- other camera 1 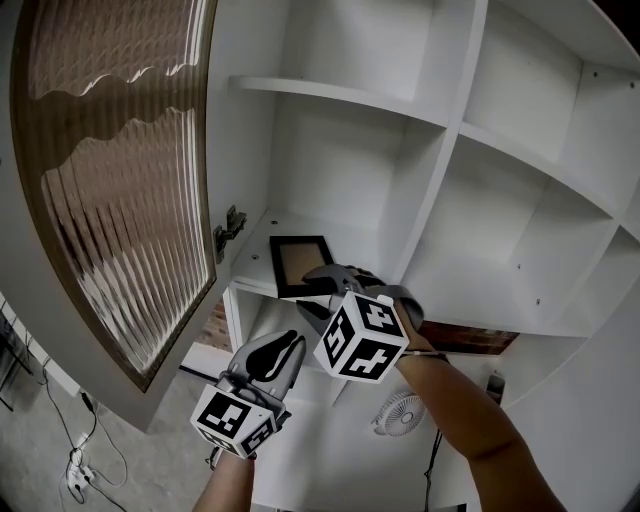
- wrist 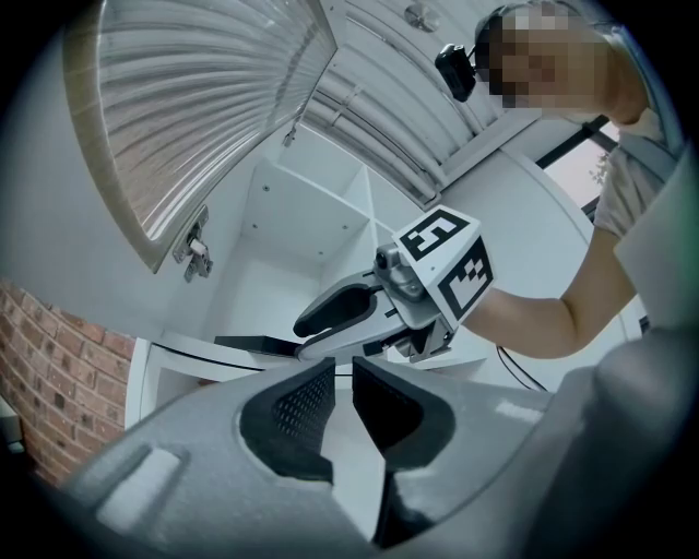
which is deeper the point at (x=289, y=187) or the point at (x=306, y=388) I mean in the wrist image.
The point at (x=289, y=187), by depth.
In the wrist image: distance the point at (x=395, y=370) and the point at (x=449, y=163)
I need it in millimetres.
Somewhere around 1882 millimetres.
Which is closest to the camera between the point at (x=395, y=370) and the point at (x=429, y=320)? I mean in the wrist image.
The point at (x=395, y=370) is closer to the camera.
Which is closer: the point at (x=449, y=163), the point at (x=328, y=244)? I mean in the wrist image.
The point at (x=328, y=244) is closest.
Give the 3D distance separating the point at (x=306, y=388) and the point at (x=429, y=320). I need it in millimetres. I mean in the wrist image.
Best guess: 94 millimetres.
